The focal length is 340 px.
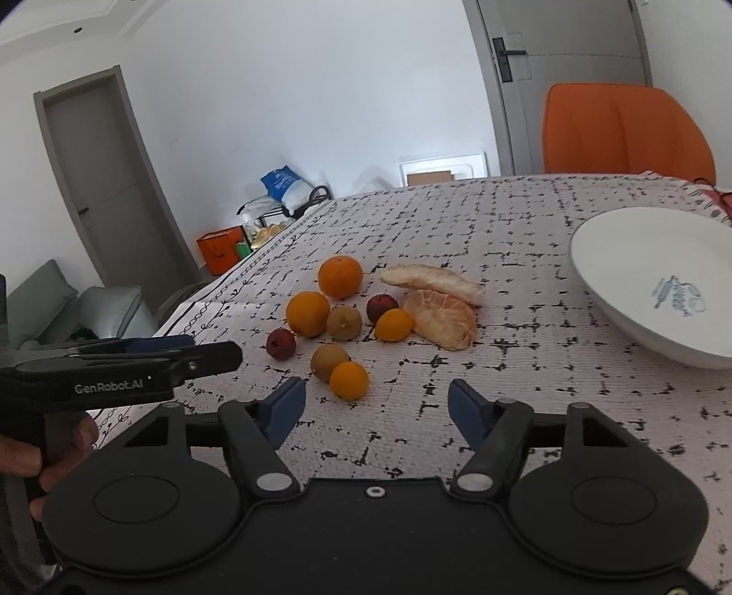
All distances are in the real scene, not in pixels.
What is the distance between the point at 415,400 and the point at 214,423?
5.50 inches

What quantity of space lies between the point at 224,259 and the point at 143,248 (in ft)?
2.246

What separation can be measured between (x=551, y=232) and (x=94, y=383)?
38.7 cm

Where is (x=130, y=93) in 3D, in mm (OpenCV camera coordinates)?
(-2032, -1721, 1868)

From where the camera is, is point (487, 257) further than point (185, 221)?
No

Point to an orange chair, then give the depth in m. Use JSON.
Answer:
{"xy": [622, 133], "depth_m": 0.574}

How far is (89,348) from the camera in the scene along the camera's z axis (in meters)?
0.173

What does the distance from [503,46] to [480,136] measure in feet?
1.626

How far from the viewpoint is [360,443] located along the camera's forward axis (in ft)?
0.596

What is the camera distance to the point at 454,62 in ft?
4.354

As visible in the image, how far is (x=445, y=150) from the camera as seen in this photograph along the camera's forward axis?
1630mm

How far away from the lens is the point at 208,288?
1.484 feet

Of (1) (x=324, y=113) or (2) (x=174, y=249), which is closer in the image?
(1) (x=324, y=113)

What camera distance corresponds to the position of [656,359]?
0.525 feet

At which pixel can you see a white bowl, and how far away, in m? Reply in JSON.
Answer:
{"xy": [650, 275], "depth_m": 0.215}

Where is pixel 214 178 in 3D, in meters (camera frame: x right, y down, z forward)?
(-1.188, -0.907, 2.208)

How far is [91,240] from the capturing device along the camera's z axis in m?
1.735

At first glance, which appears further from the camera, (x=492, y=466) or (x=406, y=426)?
(x=406, y=426)

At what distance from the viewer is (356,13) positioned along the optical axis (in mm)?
1296
